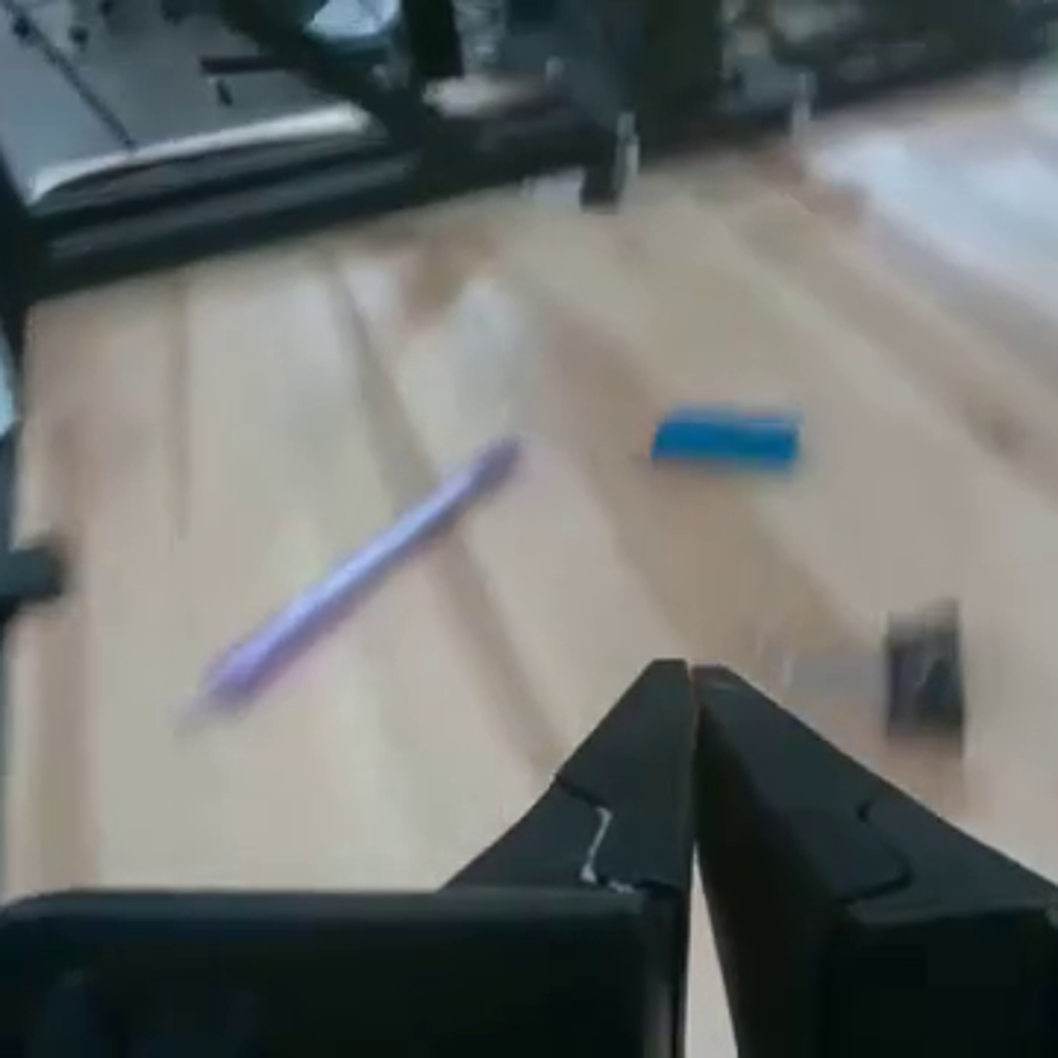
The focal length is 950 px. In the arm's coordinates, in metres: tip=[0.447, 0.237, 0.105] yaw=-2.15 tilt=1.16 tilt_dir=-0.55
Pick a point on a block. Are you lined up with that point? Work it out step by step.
Block: at (721, 442)
Going straight down, the gripper lands at: (690, 1055)
Offset right in the image ≈ 0.022 m
Offset up in the image ≈ 0.196 m
Image right, in the arm's axes = (cos(yaw), sin(yaw)) = (cos(-2.15), sin(-2.15)) = (-0.547, -0.837)
Image up, in the arm's axes = (-sin(yaw), cos(yaw)) = (0.837, -0.547)
Move = offset right * image right + offset up * image up = 0.022 * (-0.547, -0.837) + 0.196 * (0.837, -0.547) = (0.152, -0.126) m
Target = tip + move = (0.447, 0.237) + (0.152, -0.126) = (0.599, 0.111) m
Length of the move = sqrt(0.152^2 + (-0.126)^2) = 0.197 m
Lined up (within 0.02 m)? 0.197 >= 0.02, so no
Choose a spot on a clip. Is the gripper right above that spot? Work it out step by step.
Clip: at (921, 674)
Going straight down, the gripper lands at: (690, 1055)
Offset right in the image ≈ 0.066 m
Offset up in the image ≈ 0.090 m
Image right, in the arm's axes = (cos(yaw), sin(yaw)) = (cos(-2.15), sin(-2.15)) = (-0.547, -0.837)
Image up, in the arm's axes = (-sin(yaw), cos(yaw)) = (0.837, -0.547)
Move = offset right * image right + offset up * image up = 0.066 * (-0.547, -0.837) + 0.090 * (0.837, -0.547) = (0.039, -0.104) m
Target = tip + move = (0.447, 0.237) + (0.039, -0.104) = (0.486, 0.133) m
Length of the move = sqrt(0.039^2 + (-0.104)^2) = 0.111 m
Lined up (within 0.02 m)? 0.111 >= 0.02, so no
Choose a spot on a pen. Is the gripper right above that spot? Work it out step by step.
Pen: at (362, 568)
Going straight down, the gripper lands at: (690, 1055)
Offset right in the image ≈ -0.094 m
Offset up in the image ≈ 0.142 m
Image right, in the arm's axes = (cos(yaw), sin(yaw)) = (cos(-2.15), sin(-2.15)) = (-0.547, -0.837)
Image up, in the arm's axes = (-sin(yaw), cos(yaw)) = (0.837, -0.547)
Move = offset right * image right + offset up * image up = -0.094 * (-0.547, -0.837) + 0.142 * (0.837, -0.547) = (0.170, 0.001) m
Target = tip + move = (0.447, 0.237) + (0.170, 0.001) = (0.617, 0.238) m
Length of the move = sqrt(0.170^2 + 0.001^2) = 0.170 m
Lined up (within 0.02 m)? 0.170 >= 0.02, so no
